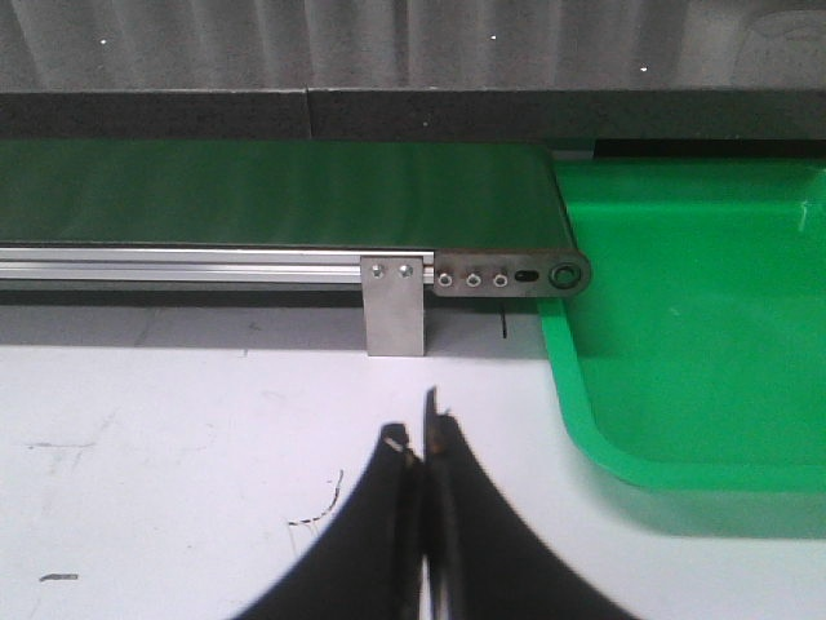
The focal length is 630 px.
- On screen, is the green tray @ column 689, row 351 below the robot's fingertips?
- Nope.
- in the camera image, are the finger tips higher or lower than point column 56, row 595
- In the camera image, the finger tips appear higher than point column 56, row 595.
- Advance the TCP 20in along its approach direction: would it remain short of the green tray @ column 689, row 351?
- nope
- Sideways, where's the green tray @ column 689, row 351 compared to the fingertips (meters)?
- 0.155m right, more or less.
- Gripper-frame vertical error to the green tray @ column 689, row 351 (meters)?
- You'd move 0.087m down.
